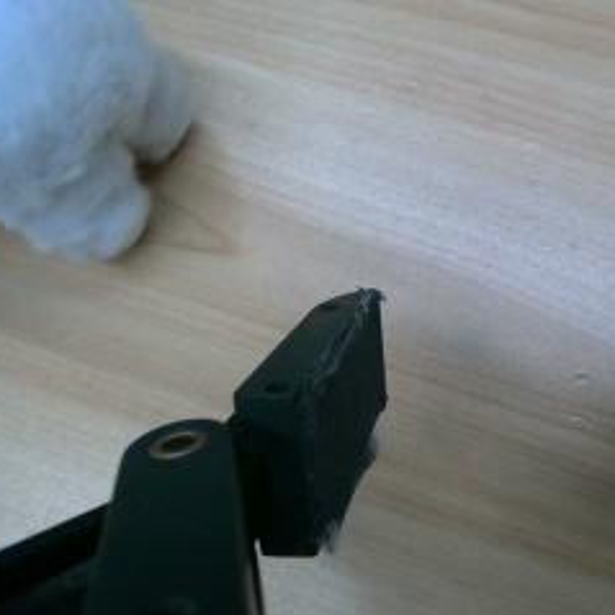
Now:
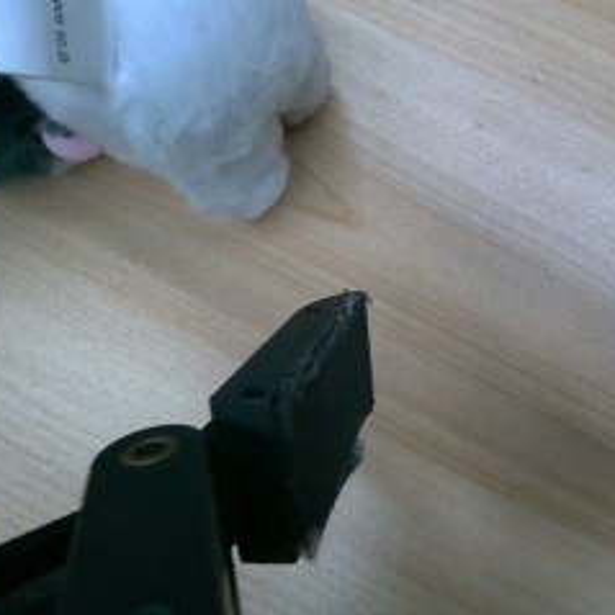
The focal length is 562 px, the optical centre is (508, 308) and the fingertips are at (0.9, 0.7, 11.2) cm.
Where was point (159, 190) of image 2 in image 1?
[2, 243]
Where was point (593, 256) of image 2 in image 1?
[490, 248]
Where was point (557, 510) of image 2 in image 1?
[487, 530]
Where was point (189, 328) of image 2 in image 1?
[51, 387]
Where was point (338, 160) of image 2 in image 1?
[211, 193]
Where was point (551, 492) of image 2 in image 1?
[478, 510]
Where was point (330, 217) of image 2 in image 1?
[206, 249]
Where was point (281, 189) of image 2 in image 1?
[142, 222]
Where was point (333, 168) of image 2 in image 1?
[206, 201]
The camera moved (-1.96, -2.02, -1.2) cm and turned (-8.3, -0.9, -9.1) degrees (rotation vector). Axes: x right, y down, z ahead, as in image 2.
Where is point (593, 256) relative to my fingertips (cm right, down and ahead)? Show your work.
Same point in image 1: (490, 248)
Lens distortion: small
With the camera's turn undone = (490, 248) rotated by (8.3, 0.9, 9.1) degrees = (515, 163)
Disparity in y = 163 − 256 = -93 px
Pixels from centre = 163 − 308 = -145 px
Depth = (focal length × move down − pixels from centre × move ahead) ÷ disparity = (562 × (-2.02) − (-145) × (-1.2)) ÷ (-93) = (-1135.24 − 174) ÷ (-93) = -1309.24 ÷ (-93) = 14.1 cm
Right of the camera = (x − centre x) × depth ÷ focal length = (593 − 508) × 14.1 ÷ 562 = 2.1 cm
Down from the camera = (y − centre y) × depth ÷ focal length = (256 − 308) × 14.1 ÷ 562 = -1.3 cm
Offset = (right, down, depth) − fingertips = (2.1, -1.3, 14.1) − (0.9, 0.7, 11.2) = (1.2, -2.0, 2.9) cm
Would the fingertips close on that exact spot? no
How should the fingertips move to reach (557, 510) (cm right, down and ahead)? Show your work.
Same point in image 1: (487, 530)
Lens distortion: small
With the camera's turn undone = (487, 530) rotated by (8.3, 0.9, 9.1) degrees = (470, 435)
Disparity in x = 470 − 557 = -87 px
Pixels from centre = 470 − 508 = -38 px
Depth = (focal length × move right − pixels from centre × move ahead) ÷ disparity = (562 × (-1.96) − (-38) × (-1.2)) ÷ (-87) = (-1101.52 − 45.6) ÷ (-87) = -1147.12 ÷ (-87) = 13.2 cm
Right of the camera = (x − centre x) × depth ÷ focal length = (557 − 508) × 13.2 ÷ 562 = 1.2 cm
Down from the camera = (y − centre y) × depth ÷ focal length = (510 − 308) × 13.2 ÷ 562 = 4.7 cm
Offset = (right, down, depth) − fingertips = (1.2, 4.7, 13.2) − (0.9, 0.7, 11.2) = (0.3, 4.0, 2.0) cm
Would the fingertips close on that exact spot? no
